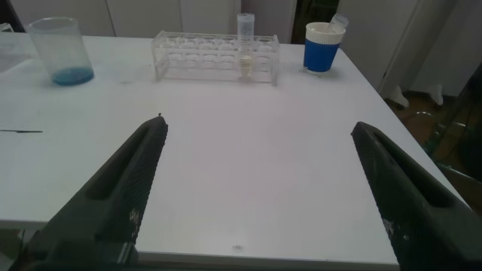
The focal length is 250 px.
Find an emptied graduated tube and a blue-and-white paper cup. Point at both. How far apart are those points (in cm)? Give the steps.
Emptied graduated tube: pixel (245, 17), depth ~ 42.6 cm
Blue-and-white paper cup: pixel (321, 42), depth ~ 47.6 cm
Offset in the image plane ~ 15.3 cm
Depth offset = 47.6 - 42.6 = 5.0 cm
Straight-line distance = sqrt(offset in the image plane**2 + depth offset**2) = sqrt(15.3**2 + 5.0**2) = 16.1 cm
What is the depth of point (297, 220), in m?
0.26
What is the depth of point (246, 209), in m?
0.26
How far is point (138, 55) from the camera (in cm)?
57.7
